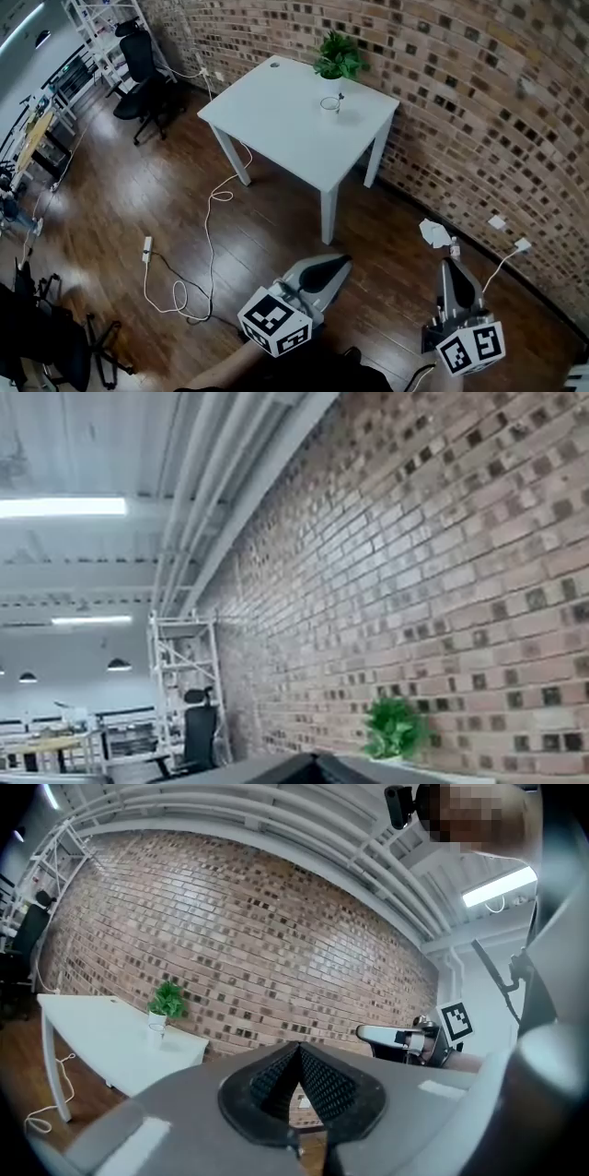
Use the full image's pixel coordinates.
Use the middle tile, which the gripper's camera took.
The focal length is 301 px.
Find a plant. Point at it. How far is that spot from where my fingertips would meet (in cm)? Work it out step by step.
Where the fingertips would meet: pixel (299, 750), depth ~ 10.7 cm
Plant: pixel (391, 726), depth ~ 90.8 cm
Ahead = object depth - fingertip depth = 90.8 - 10.7 = 80.1 cm
Right of the fingertips ~ 23.9 cm
Down from the fingertips ~ 32.1 cm
Total distance = sqrt(ahead**2 + right**2 + down**2) = sqrt(80.1**2 + 23.9**2 + 32.1**2) = 89.5 cm
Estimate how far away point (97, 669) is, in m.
4.14
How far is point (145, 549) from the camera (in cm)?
346.9
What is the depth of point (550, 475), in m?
0.59
